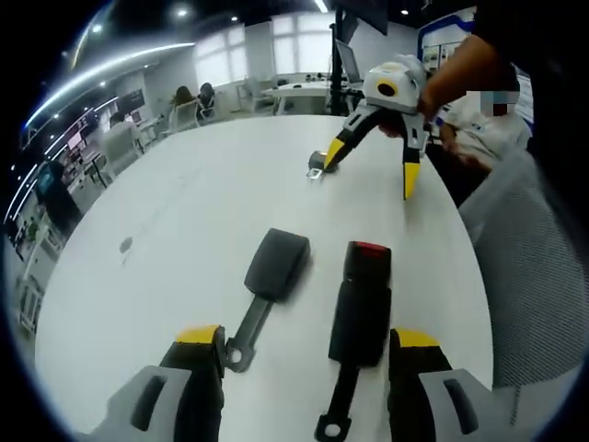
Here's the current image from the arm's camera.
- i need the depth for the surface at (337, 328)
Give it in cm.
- About 15.4 centimeters from the camera.
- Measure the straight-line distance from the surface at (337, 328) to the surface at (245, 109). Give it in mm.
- Just about 4381 millimeters.
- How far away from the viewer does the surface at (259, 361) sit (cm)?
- 15.9 centimeters or so.
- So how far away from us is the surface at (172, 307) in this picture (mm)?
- 192 millimeters, roughly.
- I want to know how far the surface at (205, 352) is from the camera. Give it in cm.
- 7.1 centimeters or so.
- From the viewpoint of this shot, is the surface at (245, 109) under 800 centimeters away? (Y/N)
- Y
